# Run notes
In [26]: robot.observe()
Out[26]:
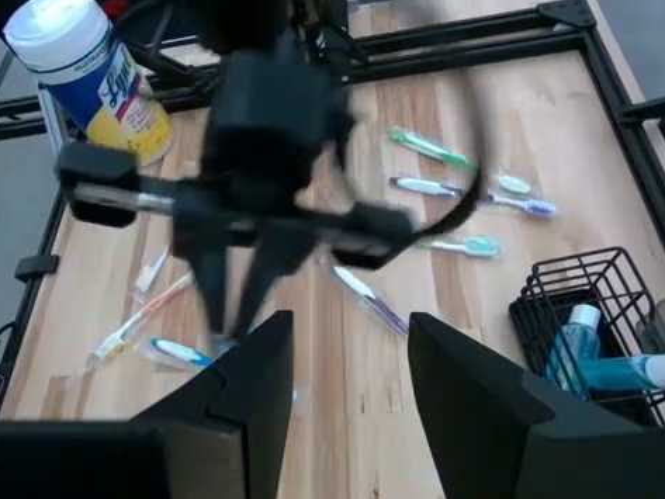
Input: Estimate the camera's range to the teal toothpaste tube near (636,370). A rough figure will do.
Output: The teal toothpaste tube near (636,370) appears at a camera distance of 339 mm.
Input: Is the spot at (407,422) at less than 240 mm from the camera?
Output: No
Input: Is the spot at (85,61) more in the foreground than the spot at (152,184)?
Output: No
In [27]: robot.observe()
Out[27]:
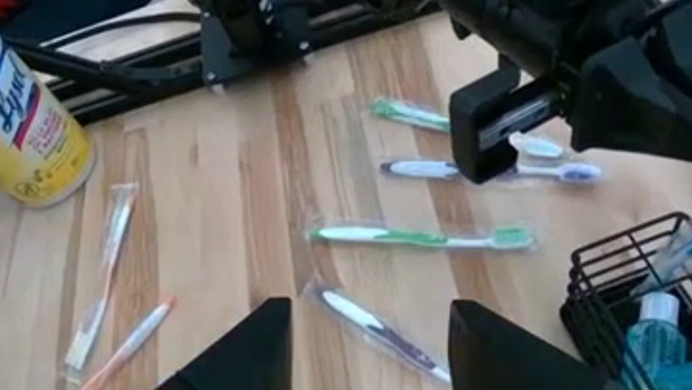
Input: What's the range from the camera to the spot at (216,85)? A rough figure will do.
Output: The distance between the lens and the spot at (216,85) is 674 mm.
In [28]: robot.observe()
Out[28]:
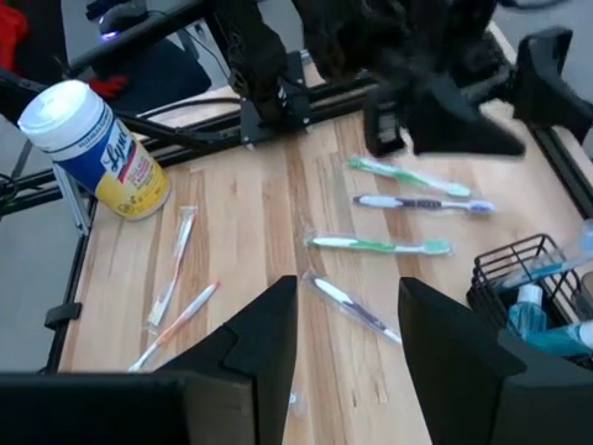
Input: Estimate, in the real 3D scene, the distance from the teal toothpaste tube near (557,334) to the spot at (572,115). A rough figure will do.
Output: The real-world distance between the teal toothpaste tube near (557,334) and the spot at (572,115) is approximately 191 mm.
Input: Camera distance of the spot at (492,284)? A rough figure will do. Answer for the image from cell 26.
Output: Seen from the camera, the spot at (492,284) lies at a depth of 482 mm.
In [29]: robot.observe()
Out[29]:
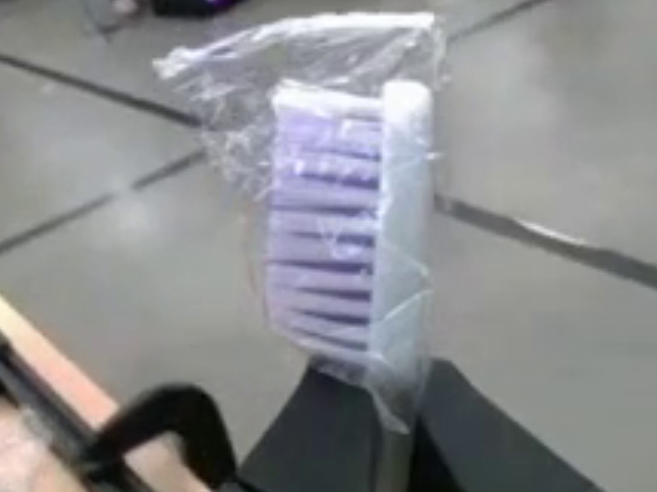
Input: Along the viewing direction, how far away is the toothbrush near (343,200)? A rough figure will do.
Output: The toothbrush near (343,200) has a depth from the camera of 94 mm.
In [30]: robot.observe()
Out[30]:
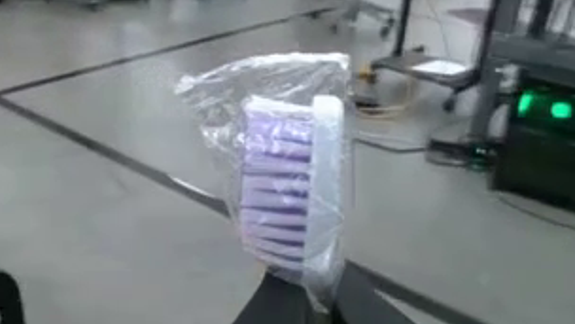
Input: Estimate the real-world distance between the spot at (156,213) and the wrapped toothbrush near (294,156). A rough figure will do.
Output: The estimated distance from the wrapped toothbrush near (294,156) to the spot at (156,213) is 2185 mm.
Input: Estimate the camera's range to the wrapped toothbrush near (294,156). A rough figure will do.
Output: The depth of the wrapped toothbrush near (294,156) is 98 mm.
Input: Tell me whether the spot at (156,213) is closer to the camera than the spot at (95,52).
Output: Yes
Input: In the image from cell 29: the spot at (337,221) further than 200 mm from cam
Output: No
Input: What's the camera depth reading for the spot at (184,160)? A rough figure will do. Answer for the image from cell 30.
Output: From where the picture was taken, the spot at (184,160) is about 2621 mm away.
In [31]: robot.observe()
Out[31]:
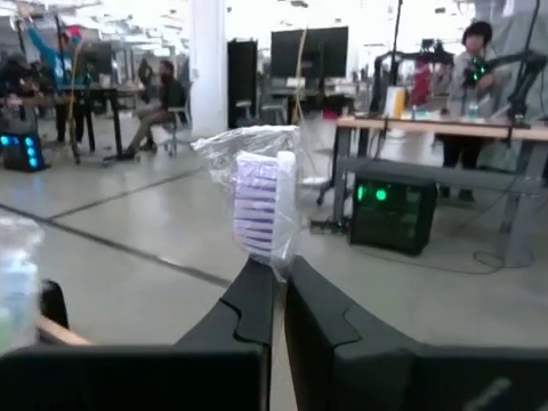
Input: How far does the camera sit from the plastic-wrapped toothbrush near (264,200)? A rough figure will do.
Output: The range from the camera to the plastic-wrapped toothbrush near (264,200) is 94 mm.
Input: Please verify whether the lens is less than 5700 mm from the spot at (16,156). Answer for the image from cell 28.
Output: Yes
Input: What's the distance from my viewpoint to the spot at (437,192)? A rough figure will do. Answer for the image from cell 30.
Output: The camera is separated from the spot at (437,192) by 2637 mm.
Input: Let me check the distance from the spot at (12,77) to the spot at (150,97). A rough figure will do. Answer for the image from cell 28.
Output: From the spot at (12,77) to the spot at (150,97) it is 898 mm.
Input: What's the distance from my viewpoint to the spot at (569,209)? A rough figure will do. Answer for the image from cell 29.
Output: The spot at (569,209) sits 2520 mm from the camera.
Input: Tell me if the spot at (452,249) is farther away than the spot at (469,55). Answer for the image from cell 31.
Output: No
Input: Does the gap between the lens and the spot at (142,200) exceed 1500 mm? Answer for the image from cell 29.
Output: Yes
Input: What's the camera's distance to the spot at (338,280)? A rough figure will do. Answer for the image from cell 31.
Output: From the lens, the spot at (338,280) is about 2310 mm away.
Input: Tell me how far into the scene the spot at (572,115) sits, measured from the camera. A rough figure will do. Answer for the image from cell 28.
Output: The spot at (572,115) is at a depth of 282 mm.
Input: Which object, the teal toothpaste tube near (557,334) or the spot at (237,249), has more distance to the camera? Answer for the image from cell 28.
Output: Of the teal toothpaste tube near (557,334) and the spot at (237,249), the one with the larger depth is the spot at (237,249).
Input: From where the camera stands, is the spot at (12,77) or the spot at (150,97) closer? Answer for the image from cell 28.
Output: Of the spot at (150,97) and the spot at (12,77), the one nearer the lens is the spot at (12,77).
